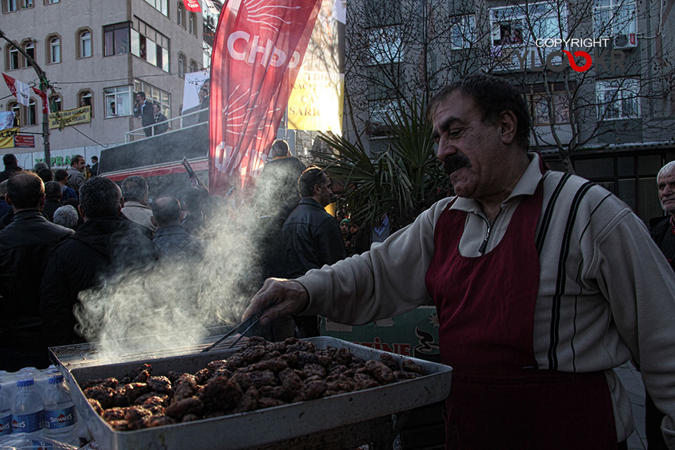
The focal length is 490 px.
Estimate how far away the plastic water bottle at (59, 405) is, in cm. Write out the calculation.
Opposite edges: (56, 374), (63, 443)
Actual size ≈ 28.2 cm
Apparent size = √((63 − 56)² + (443 − 374)²) = 69 px
Distance from the camera = focal length × actual size ÷ apparent size = 490 × 28.2 ÷ 69 = 200.3 cm
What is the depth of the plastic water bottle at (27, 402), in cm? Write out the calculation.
Opposite edges: (27, 378), (27, 433)
Actual size ≈ 21.5 cm
Apparent size = 433 − 378 = 55 px
Distance from the camera = focal length × actual size ÷ apparent size = 490 × 21.5 ÷ 55 = 191.5 cm
